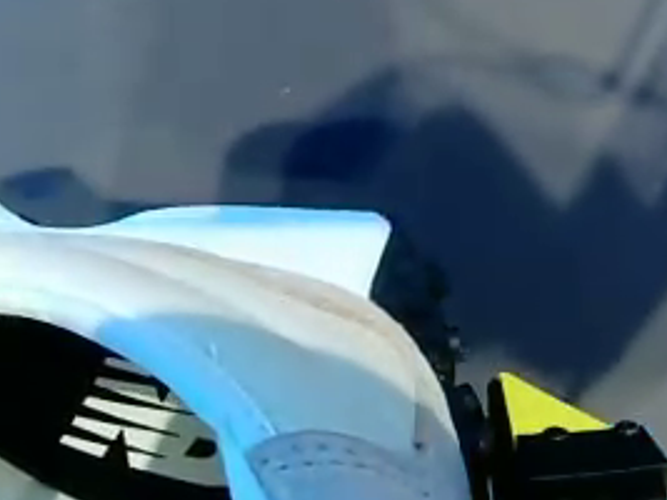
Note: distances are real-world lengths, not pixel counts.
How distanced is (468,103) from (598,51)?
0.259ft

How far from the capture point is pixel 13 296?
0.099 metres

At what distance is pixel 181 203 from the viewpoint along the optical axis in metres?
0.251

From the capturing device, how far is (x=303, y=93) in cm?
24.4

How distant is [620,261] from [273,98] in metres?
0.194

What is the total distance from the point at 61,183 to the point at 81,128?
3.0cm

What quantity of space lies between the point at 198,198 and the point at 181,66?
0.215 feet

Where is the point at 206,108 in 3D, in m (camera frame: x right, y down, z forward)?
(-0.064, -0.066, 0.247)

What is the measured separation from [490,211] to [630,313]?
9.7 centimetres

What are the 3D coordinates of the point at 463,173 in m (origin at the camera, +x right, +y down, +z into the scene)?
(0.062, -0.036, 0.244)

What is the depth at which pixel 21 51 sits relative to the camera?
248 millimetres

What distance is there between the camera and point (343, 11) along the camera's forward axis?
0.239 meters

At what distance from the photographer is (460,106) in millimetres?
241

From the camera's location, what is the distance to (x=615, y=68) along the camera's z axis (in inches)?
9.29

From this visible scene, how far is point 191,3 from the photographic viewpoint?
0.242 metres

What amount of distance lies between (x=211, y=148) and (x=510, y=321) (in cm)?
16.8

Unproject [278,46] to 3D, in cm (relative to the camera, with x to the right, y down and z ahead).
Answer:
(-3.0, -9.6, 24.2)

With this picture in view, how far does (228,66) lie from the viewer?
244 millimetres
